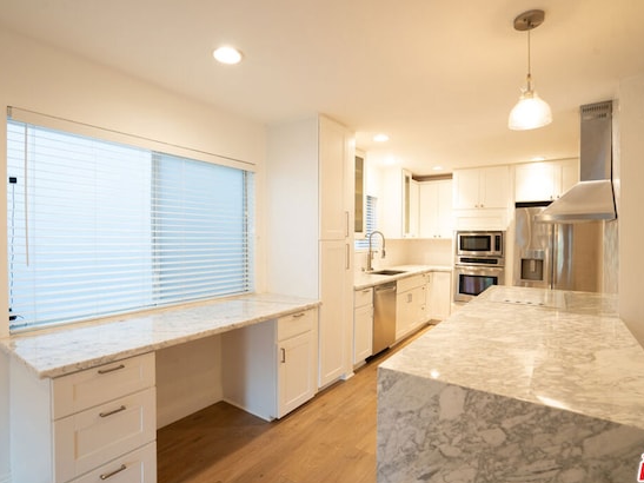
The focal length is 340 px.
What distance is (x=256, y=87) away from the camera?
2.38 meters

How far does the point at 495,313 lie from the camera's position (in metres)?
2.07

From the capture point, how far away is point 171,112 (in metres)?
2.47

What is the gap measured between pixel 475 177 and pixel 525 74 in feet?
9.91

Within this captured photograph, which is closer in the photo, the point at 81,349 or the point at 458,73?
the point at 81,349

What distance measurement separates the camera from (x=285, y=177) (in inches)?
123

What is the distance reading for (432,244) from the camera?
604 cm

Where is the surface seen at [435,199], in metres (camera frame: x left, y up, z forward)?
(-1.87, 0.69, 5.69)

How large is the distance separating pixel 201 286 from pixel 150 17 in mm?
1846

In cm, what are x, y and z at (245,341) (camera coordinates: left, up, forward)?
(61, -79, 271)

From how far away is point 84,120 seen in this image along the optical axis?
201 centimetres

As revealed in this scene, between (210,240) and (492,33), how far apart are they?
7.67ft

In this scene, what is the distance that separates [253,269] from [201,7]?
2079mm

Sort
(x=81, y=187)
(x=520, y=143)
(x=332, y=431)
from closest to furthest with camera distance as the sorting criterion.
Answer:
1. (x=81, y=187)
2. (x=332, y=431)
3. (x=520, y=143)

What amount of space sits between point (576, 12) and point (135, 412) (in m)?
2.79

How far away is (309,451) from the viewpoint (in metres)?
2.20

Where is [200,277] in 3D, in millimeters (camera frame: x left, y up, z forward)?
(984, -290, 2753)

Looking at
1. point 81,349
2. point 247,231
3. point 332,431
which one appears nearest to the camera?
point 81,349

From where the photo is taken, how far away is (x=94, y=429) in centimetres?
152

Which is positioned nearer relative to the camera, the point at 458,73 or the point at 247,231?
the point at 458,73

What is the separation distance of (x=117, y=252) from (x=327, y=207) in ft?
5.44

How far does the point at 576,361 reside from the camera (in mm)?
1279
